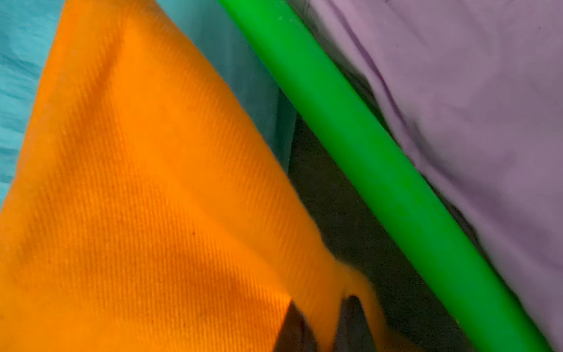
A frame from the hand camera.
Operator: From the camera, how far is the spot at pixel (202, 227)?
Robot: Approximately 113 mm.
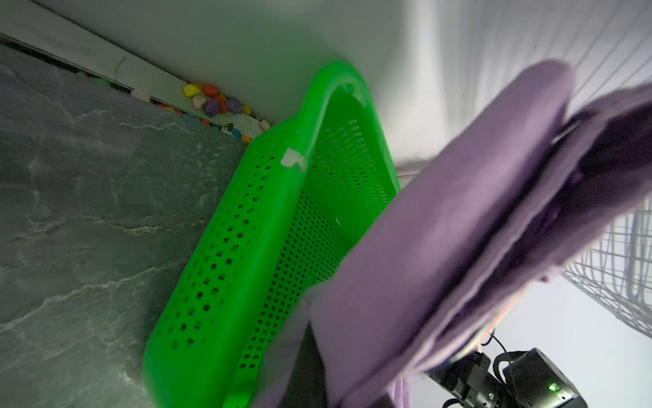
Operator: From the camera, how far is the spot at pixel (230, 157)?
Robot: Approximately 194 mm.
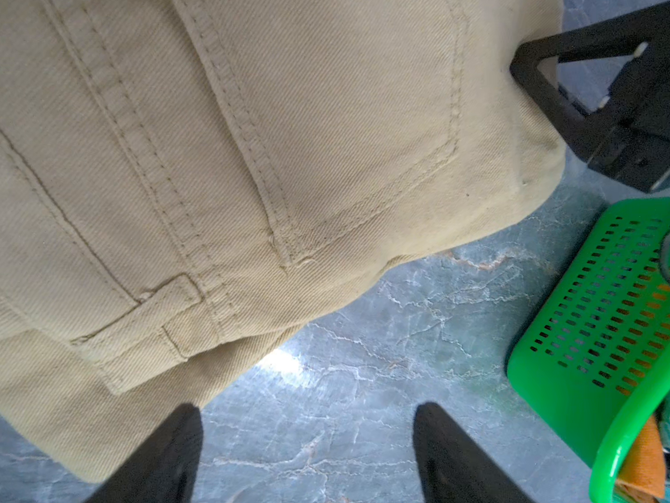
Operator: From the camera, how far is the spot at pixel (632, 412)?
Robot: Approximately 215 mm.
